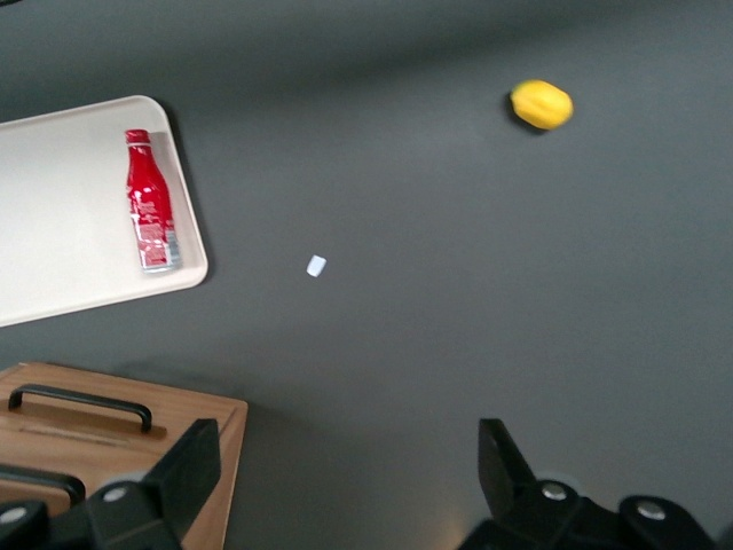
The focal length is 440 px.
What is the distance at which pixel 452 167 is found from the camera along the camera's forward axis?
633mm

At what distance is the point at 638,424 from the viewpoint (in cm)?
71.9

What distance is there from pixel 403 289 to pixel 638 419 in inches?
17.71

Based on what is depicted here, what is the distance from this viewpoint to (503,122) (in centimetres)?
62.5

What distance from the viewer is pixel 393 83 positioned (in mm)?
608

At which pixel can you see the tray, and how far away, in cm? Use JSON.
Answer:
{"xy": [57, 219], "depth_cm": 61.7}

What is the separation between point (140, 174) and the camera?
578mm

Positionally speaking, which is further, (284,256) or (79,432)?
(284,256)

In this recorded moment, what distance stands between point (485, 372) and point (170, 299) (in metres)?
0.49

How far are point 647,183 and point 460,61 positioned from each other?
0.33 metres

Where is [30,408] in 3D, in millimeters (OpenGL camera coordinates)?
(-417, -162, -534)

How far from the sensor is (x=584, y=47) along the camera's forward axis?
61.3 centimetres

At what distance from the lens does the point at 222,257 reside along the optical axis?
0.64 meters

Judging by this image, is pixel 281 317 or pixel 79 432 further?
pixel 281 317

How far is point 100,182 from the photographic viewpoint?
0.61 metres

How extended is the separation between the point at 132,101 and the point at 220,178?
152 mm

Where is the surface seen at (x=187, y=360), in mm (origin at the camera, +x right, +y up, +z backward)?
(-278, -128, -662)
